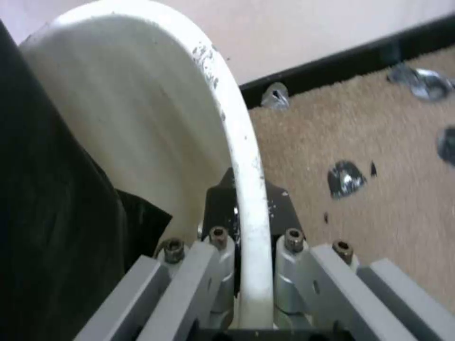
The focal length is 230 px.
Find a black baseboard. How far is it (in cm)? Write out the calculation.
Position in the image: (375, 56)
Endpoints: (347, 51), (355, 75)
Apparent size = sqrt((355 - 347)^2 + (75 - 51)^2) = 25 px
Real size: about 4.9 cm
Distance = focal length * real size / apparent size = 230 * 4.9 / 25 = 45.1 cm
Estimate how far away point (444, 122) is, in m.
0.39
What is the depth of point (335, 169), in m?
0.42
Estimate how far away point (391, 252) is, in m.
0.35
